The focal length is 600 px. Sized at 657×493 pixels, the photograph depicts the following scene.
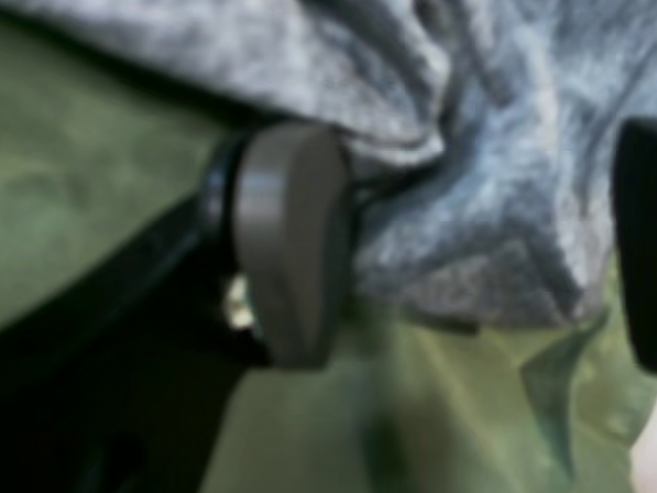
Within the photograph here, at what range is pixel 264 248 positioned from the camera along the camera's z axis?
8.3 centimetres

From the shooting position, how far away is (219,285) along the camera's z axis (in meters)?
0.088

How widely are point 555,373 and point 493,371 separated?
26 mm

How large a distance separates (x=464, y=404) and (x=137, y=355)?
0.115m

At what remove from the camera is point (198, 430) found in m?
0.090

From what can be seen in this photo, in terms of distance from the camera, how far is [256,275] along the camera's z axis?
86 mm

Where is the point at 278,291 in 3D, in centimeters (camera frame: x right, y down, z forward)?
(-0.6, 0.6, 8.7)

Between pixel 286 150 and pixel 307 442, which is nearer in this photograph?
pixel 286 150

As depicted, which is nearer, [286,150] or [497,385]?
[286,150]

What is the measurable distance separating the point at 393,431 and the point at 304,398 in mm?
26

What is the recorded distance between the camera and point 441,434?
0.167m

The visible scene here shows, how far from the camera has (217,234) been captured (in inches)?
3.31

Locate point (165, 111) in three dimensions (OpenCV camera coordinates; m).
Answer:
(-0.030, -0.026, 0.126)

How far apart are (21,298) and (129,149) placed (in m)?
0.034

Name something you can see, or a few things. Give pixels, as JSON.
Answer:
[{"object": "grey fabric", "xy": [477, 239]}]

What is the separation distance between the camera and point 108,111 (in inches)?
5.12

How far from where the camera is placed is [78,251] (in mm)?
134
